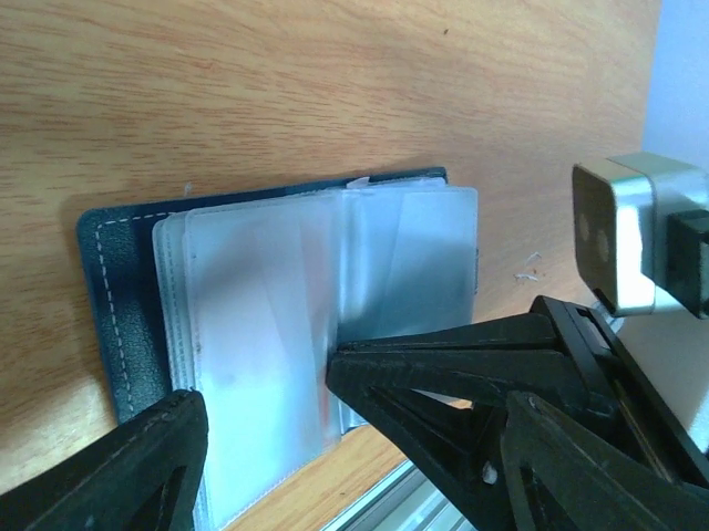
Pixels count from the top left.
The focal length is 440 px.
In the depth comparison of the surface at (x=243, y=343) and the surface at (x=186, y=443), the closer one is the surface at (x=186, y=443).
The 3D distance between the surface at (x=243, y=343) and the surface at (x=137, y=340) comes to 1 in.
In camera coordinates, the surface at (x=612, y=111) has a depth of 17 in.
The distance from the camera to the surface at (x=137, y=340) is 4 in.
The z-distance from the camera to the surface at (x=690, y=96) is 21 in.
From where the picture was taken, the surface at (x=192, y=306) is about 4 in away.
